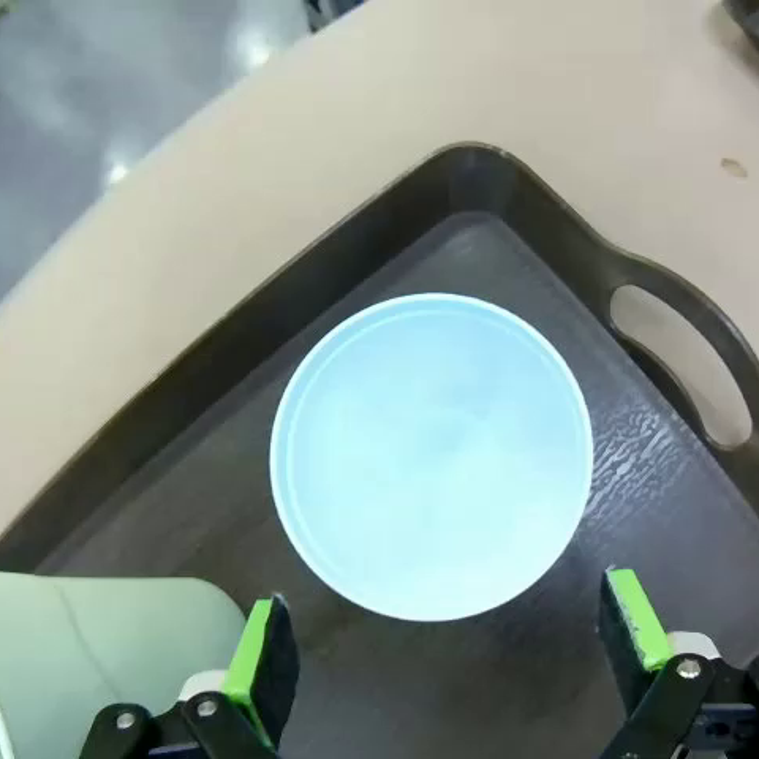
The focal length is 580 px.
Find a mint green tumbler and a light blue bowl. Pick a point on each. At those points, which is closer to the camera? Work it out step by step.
Mint green tumbler: at (19, 657), depth ≈ 10.7 cm
Light blue bowl: at (434, 441), depth ≈ 19.2 cm
Compare the depths: 10.7 < 19.2
Closer: mint green tumbler
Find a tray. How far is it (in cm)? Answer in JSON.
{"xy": [742, 562], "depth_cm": 21.1}
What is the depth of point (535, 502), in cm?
18.2
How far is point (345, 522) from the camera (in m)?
0.191
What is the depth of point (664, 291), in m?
0.214
